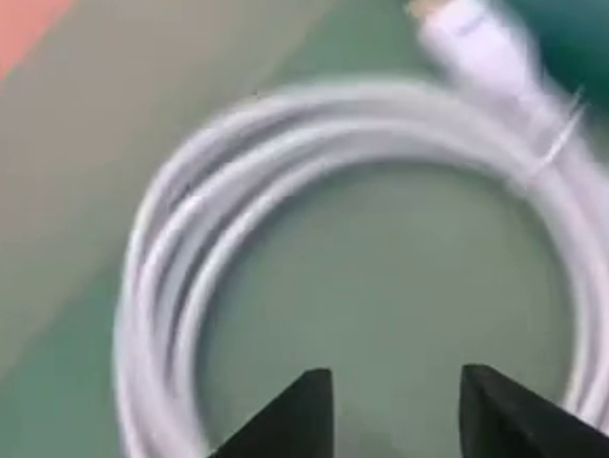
**nearer the camera? the point at [207, 106] or the white coil at [156, 254]**
the white coil at [156, 254]

**nearer the camera? the point at [605, 178] or the point at [281, 110]**
the point at [605, 178]

**Distance of the point at [390, 98] from the lens?**
187 mm

**How far into the scene is the point at [498, 74], counting from the camera?**
176 mm

